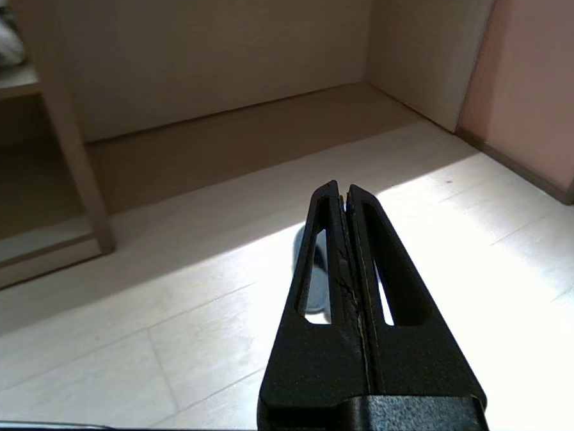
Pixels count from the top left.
[request] what's the real distance point [325, 1] to point [510, 20]
[a] 43.0 centimeters [b] 64.0 centimeters [c] 95.4 centimeters [d] 28.9 centimeters
[reply] [b]
[request] Between point [176, 417] and point [456, 275], which is nearer the lens?
[a] point [456, 275] [b] point [176, 417]
[reply] [b]
[request] Calculate the distance from point [207, 135] to point [176, 417].
[a] 29.6 centimeters [b] 95.0 centimeters [c] 53.0 centimeters [d] 170.1 centimeters
[reply] [b]
[request] Find the distance between point [539, 248] and point [131, 393].
[a] 460.5 centimeters [b] 101.1 centimeters [c] 982.6 centimeters [d] 215.8 centimeters
[reply] [b]
[request] Which is nearer in depth, point [207, 135] or point [539, 248]?
[a] point [539, 248] [b] point [207, 135]
[reply] [a]
[request] Has point [510, 20] got more than 300 centimeters of space between it and the camera?
[a] No [b] Yes
[reply] [a]
